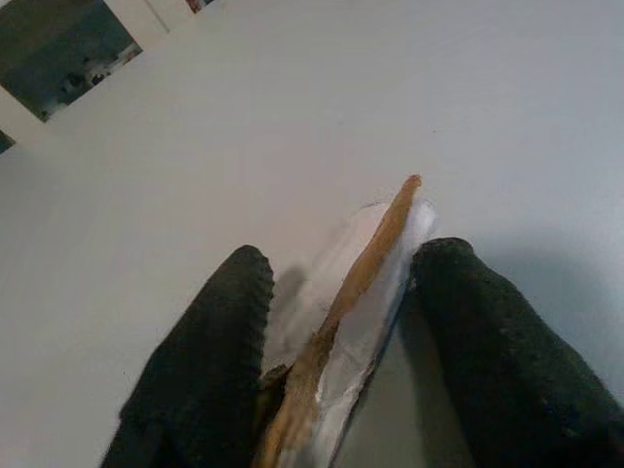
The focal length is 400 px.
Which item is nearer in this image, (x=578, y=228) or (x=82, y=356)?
(x=578, y=228)

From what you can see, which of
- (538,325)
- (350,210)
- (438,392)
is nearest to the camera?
(538,325)

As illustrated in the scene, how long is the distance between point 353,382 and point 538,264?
0.170 ft

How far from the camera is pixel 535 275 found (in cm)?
9.1

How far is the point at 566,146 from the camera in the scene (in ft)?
0.370

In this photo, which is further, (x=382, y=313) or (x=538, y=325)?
(x=382, y=313)

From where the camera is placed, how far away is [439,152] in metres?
0.132

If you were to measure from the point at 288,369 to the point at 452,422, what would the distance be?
3.5cm

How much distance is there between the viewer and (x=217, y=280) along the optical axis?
0.281ft

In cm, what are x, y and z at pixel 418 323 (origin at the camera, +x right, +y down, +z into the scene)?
(2.7, 2.3, 10.1)

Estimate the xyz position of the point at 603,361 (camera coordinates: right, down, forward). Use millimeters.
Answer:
(54, 24, 74)

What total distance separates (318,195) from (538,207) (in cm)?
7.3

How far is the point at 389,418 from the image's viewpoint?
8.6 centimetres

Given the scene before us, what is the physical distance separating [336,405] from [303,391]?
0.012m

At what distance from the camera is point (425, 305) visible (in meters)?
0.093

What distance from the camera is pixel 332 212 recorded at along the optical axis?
0.450ft

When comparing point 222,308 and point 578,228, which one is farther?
point 578,228

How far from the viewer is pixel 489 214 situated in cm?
10.8

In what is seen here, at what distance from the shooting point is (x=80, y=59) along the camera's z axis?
81.2 cm

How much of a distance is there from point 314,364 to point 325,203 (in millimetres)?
75

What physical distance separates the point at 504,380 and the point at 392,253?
0.127 feet

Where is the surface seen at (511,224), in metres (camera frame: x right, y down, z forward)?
(0.051, -0.002, 0.103)

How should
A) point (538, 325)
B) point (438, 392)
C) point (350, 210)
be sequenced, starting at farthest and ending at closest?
point (350, 210), point (438, 392), point (538, 325)
